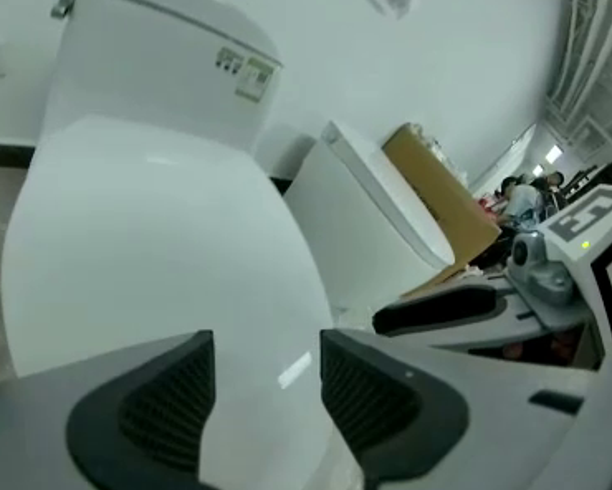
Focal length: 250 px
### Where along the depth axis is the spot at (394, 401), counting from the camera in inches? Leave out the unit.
3.0

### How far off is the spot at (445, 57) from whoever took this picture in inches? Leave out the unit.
40.9

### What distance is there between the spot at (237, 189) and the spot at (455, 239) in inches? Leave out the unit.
50.2

